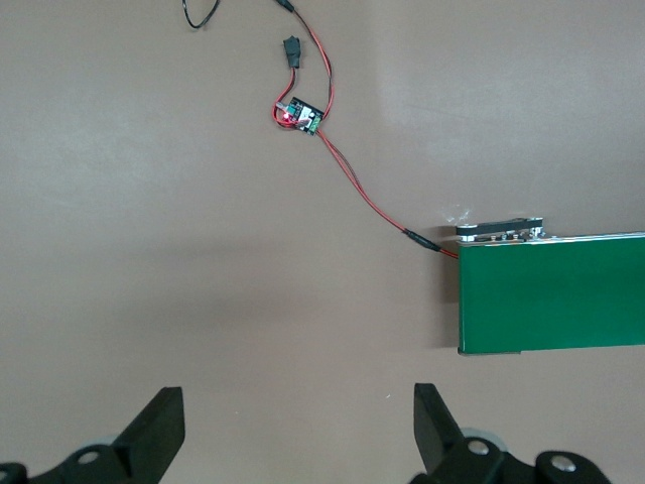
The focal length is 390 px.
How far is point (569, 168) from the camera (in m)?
0.545
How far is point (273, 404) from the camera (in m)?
0.632
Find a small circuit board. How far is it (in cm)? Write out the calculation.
Pixel: (303, 113)
Endpoints: (286, 107), (318, 124)
Span in the image = √((318 - 286)² + (124 - 107)²) = 36 px
Physical span ≈ 5.0 cm
Distance = focal length × physical span / span in the image = 390 × 5.0 / 36 = 54.2 cm
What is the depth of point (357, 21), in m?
0.523
